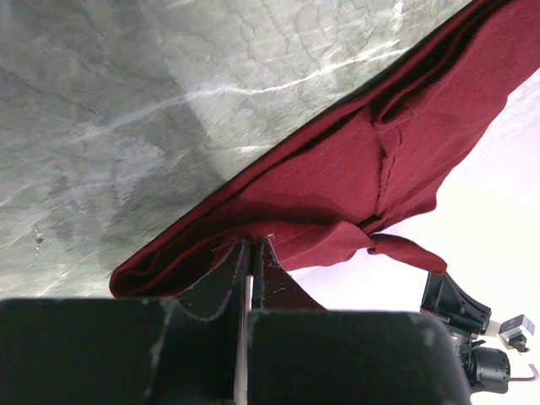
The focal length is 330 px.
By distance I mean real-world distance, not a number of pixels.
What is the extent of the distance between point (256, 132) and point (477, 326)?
593 millimetres

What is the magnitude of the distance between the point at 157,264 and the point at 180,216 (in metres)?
0.04

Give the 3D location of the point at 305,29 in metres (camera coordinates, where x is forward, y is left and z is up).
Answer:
(0.088, -0.010, 0.047)

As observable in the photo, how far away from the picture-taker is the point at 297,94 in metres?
0.11

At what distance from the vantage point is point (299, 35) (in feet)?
0.29

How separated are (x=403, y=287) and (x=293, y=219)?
0.75 m

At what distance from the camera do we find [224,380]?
6.6 centimetres

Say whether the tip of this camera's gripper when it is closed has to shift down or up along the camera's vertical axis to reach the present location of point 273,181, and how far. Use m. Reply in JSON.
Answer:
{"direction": "up", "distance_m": 0.029}

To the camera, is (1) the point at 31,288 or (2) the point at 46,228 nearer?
(2) the point at 46,228

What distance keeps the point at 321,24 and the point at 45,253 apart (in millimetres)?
119

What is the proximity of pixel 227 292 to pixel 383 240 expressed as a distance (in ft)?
1.87

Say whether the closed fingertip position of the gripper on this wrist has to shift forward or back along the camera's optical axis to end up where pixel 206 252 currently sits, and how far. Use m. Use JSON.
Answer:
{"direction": "forward", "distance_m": 0.023}

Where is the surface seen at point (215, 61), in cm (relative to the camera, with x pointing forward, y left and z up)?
(8.2, 1.3, 3.6)

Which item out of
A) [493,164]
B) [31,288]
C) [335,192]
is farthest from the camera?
[493,164]

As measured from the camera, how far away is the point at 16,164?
7.7 cm

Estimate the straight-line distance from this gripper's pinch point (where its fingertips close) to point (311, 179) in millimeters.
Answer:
61

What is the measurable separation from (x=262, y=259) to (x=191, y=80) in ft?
0.20

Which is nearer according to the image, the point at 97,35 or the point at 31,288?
the point at 97,35

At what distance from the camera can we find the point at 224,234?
0.17 metres

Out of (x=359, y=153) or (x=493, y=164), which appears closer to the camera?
(x=359, y=153)

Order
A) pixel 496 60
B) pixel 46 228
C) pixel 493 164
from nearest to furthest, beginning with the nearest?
pixel 46 228
pixel 496 60
pixel 493 164

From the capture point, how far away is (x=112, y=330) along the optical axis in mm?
32

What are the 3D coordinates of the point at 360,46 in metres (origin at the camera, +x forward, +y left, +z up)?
(0.108, -0.030, 0.052)

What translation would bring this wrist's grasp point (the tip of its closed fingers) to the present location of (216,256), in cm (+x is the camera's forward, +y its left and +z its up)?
(2.6, 2.2, -1.0)

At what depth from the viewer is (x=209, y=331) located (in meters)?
0.04

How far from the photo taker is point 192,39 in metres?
0.07

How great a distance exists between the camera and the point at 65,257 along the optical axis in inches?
5.00
